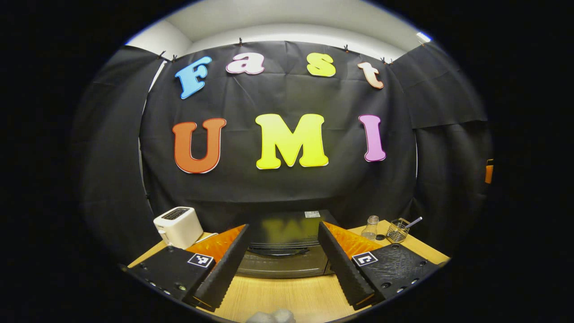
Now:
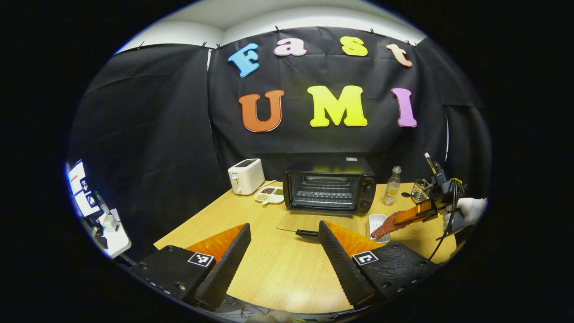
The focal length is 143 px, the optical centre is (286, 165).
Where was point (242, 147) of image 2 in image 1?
[174, 190]
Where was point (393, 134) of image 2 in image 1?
[359, 173]
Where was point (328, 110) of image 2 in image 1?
[280, 146]
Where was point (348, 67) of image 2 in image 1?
[310, 90]
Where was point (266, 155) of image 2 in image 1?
[202, 203]
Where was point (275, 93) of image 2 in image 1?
[215, 123]
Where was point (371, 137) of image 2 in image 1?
[333, 178]
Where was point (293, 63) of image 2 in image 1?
[245, 84]
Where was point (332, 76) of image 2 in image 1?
[289, 101]
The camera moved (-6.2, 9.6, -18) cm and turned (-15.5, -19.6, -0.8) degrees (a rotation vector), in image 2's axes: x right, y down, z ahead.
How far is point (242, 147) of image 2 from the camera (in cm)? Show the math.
Same point in image 1: (174, 190)
Lens distortion: too large to triangulate
Depth ≈ 91.9 cm
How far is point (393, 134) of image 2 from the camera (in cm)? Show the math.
Same point in image 1: (359, 173)
Lens distortion: too large to triangulate
Depth ≈ 66.2 cm
